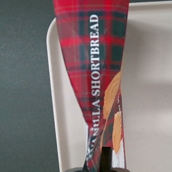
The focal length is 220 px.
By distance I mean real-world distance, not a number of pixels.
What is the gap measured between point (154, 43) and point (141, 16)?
0.104 feet

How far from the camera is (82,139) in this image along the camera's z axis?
24.4 centimetres

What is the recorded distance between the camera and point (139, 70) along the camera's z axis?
0.229 metres

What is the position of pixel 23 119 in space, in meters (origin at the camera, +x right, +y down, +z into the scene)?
(-0.067, 0.037, 0.248)

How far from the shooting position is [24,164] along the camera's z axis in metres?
0.254

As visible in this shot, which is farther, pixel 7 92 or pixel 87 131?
pixel 7 92

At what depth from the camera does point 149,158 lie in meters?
0.237

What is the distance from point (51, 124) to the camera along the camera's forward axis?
246 mm

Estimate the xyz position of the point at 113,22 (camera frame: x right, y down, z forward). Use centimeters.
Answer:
(1.5, -3.5, 11.7)

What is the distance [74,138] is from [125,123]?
0.060m

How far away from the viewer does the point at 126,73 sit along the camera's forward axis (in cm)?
23.0

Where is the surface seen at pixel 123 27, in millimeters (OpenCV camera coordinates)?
(21, -33, 120)

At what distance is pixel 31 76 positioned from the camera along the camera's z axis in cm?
24.2

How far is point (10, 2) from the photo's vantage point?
23.6 cm

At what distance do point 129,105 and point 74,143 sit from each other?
0.075m

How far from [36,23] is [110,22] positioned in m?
0.138

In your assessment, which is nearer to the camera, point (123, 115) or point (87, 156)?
point (87, 156)

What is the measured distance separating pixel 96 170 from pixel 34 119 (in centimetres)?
14.1

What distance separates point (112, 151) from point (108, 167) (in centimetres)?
2.7

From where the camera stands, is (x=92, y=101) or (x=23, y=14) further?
(x=23, y=14)

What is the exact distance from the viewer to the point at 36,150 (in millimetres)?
251
